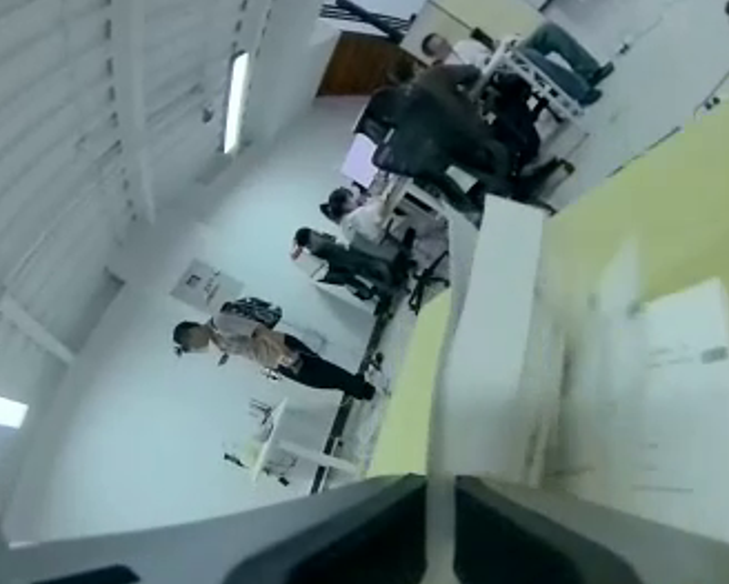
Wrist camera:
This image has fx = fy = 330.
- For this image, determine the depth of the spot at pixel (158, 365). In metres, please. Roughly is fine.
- roughly 3.12 metres
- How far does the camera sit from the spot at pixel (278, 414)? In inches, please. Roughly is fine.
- roughly 93 inches
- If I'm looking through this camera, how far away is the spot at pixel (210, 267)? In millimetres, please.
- roughly 3563 millimetres
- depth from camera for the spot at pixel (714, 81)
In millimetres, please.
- roughly 860 millimetres
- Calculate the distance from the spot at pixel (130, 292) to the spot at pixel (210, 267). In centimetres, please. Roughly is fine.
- roughly 87 centimetres
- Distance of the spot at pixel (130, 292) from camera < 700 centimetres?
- yes
